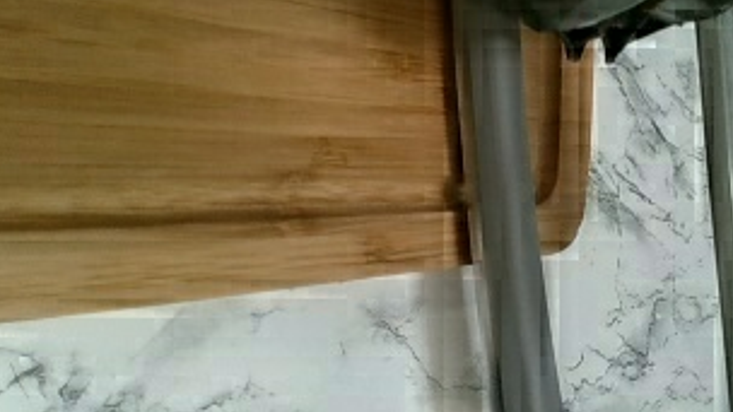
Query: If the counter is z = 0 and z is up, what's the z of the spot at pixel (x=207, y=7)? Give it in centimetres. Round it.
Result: Approximately 2 cm
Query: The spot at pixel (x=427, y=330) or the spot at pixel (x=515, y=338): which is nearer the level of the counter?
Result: The spot at pixel (x=427, y=330)
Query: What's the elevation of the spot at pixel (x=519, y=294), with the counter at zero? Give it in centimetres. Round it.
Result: Approximately 4 cm
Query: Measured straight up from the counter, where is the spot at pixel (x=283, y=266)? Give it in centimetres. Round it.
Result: Approximately 2 cm
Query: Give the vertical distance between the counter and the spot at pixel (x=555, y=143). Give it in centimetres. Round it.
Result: Approximately 2 cm
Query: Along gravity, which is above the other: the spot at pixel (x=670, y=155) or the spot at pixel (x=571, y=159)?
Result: The spot at pixel (x=571, y=159)
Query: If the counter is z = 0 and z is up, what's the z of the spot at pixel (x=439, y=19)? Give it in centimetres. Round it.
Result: Approximately 2 cm
